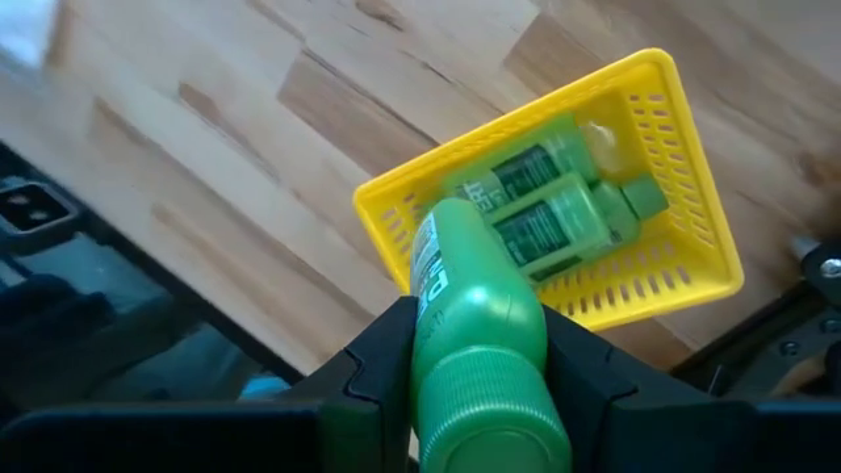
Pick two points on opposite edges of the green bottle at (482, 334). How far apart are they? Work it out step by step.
True size ≈ 2.4 cm
Opposite edges: (416, 336), (546, 334)
Apparent size = √((546 − 416)² + (336 − 334)²) = 130 px
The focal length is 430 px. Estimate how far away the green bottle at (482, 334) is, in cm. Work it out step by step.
Depth = focal length × true size / apparent size = 430 × 2.4 / 130 = 7.9 cm
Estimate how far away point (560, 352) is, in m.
0.074
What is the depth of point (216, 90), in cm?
28.0
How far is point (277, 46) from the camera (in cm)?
25.9
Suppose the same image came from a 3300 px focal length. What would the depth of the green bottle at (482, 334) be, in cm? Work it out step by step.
Depth = focal length × true size / apparent size = 3300 × 2.4 / 130 = 60.9 cm
